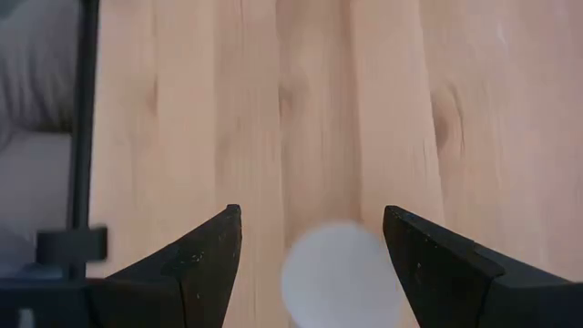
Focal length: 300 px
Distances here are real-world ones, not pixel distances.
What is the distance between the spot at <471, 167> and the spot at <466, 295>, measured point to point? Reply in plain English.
Roughly 0.122m in a straight line.
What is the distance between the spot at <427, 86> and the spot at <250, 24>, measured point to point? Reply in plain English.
Roughly 0.126m in a straight line.
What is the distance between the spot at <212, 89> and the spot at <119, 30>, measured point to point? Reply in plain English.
Roughly 0.102m in a straight line.
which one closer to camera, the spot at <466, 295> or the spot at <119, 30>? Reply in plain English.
The spot at <466, 295> is the nearer one.
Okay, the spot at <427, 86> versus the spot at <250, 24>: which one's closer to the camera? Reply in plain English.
I'd say the spot at <427, 86>.
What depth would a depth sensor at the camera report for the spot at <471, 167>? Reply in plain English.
Around 0.165m.
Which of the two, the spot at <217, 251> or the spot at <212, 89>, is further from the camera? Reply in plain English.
It's the spot at <212, 89>.
